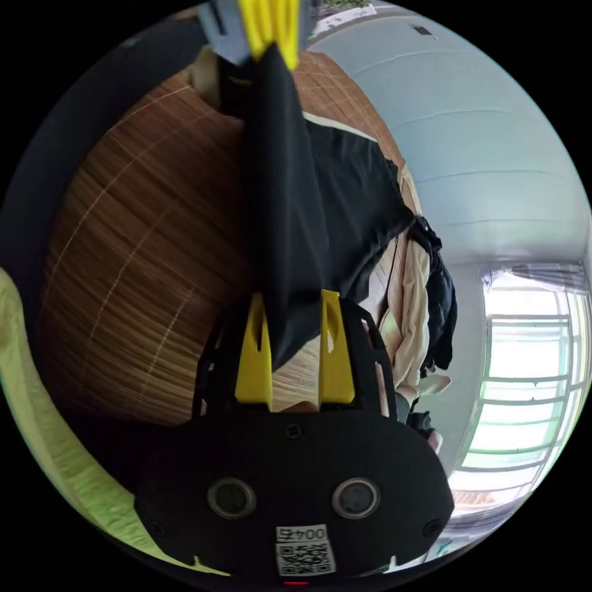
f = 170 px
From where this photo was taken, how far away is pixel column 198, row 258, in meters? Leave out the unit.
0.148
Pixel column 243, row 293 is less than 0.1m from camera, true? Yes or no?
no
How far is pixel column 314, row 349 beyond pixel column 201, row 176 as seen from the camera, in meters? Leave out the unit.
0.115
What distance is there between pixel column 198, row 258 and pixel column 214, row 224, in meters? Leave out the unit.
0.039
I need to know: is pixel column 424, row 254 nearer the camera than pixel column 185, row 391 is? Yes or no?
no
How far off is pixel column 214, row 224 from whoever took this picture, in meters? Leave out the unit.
0.155
